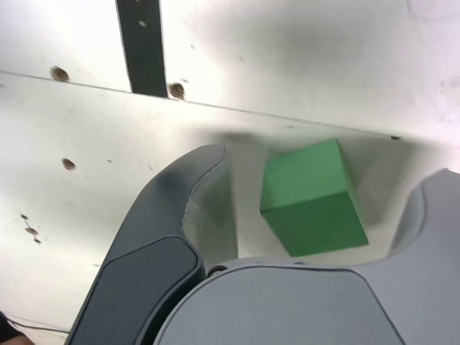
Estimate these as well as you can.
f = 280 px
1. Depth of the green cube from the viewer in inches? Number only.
4.8
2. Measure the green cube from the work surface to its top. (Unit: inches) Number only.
1.6
